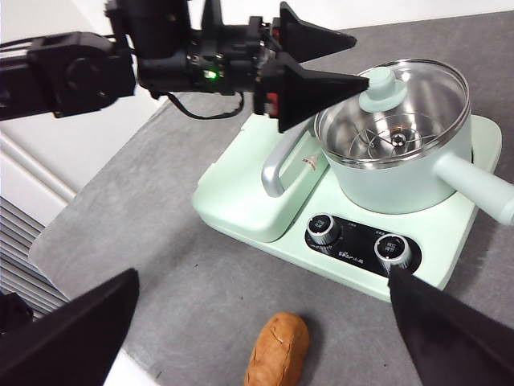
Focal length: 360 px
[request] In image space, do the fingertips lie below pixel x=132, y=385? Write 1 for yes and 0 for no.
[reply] 0.
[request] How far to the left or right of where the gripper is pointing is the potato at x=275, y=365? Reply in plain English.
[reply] Measured sideways from the fingers, the position of the potato at x=275, y=365 is 1.2 cm right.
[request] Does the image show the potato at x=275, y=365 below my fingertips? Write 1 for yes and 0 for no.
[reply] 1.
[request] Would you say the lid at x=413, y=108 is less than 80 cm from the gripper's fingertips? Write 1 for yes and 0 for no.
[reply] 1
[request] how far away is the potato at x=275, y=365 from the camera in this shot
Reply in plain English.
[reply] From the lens, the potato at x=275, y=365 is about 36.7 cm away.
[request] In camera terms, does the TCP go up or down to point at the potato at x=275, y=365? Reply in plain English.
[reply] In the wrist camera frame, the gripper points at the potato at x=275, y=365 by going down.
